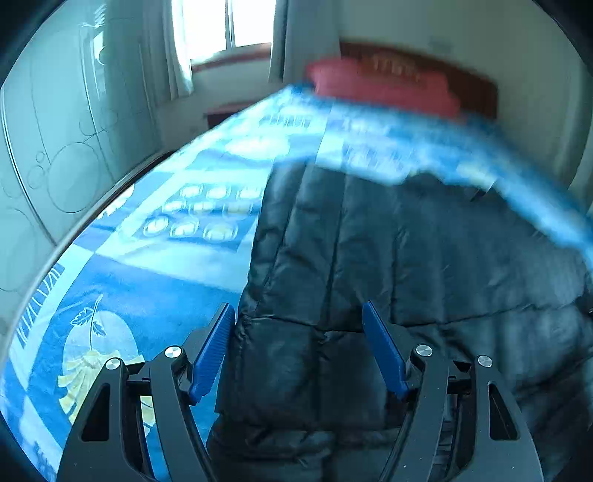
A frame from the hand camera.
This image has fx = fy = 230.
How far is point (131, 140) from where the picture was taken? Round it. 136 cm.
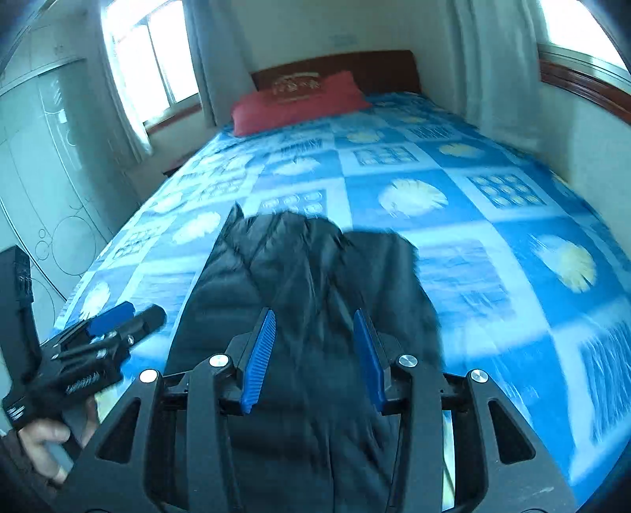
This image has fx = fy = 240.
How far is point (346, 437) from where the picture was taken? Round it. 17 cm.
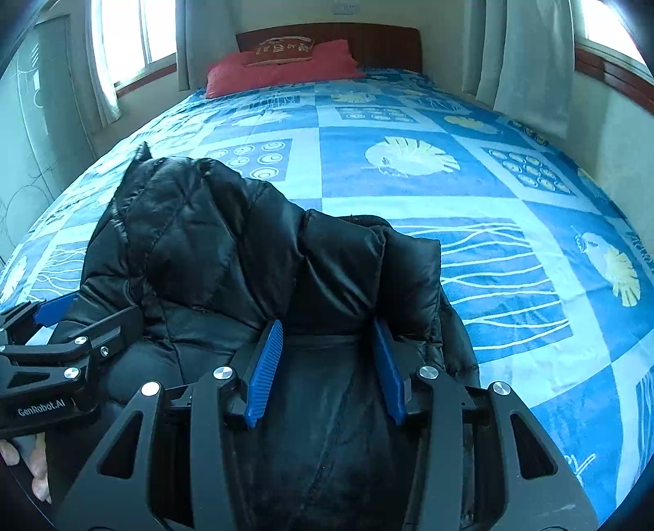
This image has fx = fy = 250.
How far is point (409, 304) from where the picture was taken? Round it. 11 cm.
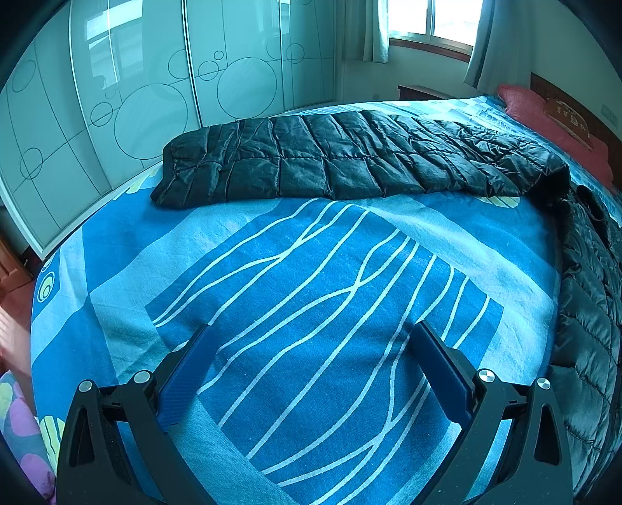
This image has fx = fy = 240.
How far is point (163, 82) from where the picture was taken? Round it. 90 cm.
